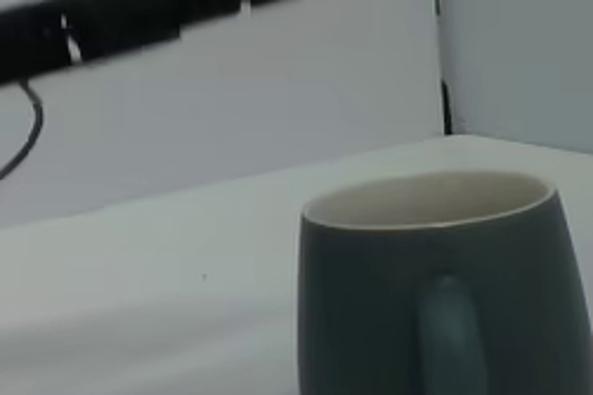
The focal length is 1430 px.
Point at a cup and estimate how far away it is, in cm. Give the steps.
Position in the image: (447, 339)
Edge pixels: (298, 344), (591, 344)
Size in the image = 591 - 298 = 293 px
True size ≈ 9.3 cm
Depth = focal length * true size / size in the image = 1430 * 9.3 / 293 = 45.4 cm
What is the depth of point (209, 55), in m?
0.987
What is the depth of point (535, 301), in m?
0.437
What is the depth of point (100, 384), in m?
0.586
